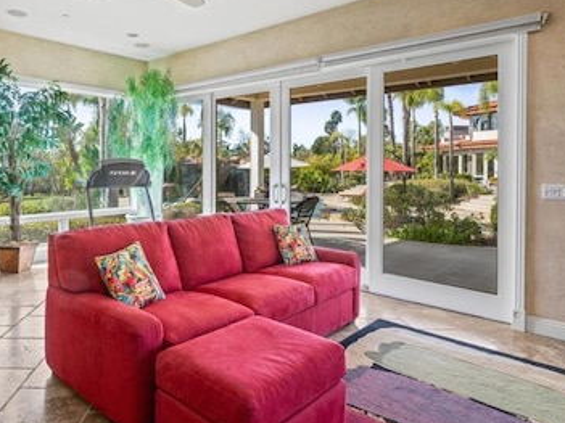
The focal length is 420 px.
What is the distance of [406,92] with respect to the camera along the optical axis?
4513 millimetres

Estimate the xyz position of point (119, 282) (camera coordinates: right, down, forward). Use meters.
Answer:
(-0.97, 0.42, 2.35)

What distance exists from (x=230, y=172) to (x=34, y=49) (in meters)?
3.28

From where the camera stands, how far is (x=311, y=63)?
4.86 meters

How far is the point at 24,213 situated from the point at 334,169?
165 inches

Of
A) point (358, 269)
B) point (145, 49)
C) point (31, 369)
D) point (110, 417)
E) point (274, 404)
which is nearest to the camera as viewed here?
point (274, 404)

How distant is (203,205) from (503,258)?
3794mm

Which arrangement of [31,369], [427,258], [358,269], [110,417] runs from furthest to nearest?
[427,258] > [358,269] > [31,369] > [110,417]

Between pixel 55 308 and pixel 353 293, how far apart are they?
241 cm

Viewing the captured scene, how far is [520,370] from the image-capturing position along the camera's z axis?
3290mm

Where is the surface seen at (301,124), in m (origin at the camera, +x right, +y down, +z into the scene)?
(0.19, -1.09, 5.22)

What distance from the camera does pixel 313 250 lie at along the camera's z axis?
386cm

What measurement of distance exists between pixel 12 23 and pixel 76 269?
4.05m

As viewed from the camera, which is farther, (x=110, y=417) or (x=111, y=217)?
(x=111, y=217)

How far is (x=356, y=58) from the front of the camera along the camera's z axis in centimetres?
456

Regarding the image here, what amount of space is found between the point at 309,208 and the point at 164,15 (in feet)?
9.44

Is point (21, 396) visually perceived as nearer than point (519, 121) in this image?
Yes

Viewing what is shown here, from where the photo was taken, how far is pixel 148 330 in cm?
199

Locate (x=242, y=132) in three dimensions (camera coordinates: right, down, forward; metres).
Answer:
(-0.61, -1.13, 5.83)

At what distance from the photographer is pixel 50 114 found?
4.92m

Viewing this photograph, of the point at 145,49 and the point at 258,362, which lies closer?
the point at 258,362

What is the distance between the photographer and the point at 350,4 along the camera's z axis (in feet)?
15.2

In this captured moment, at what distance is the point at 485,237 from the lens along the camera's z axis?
431 cm
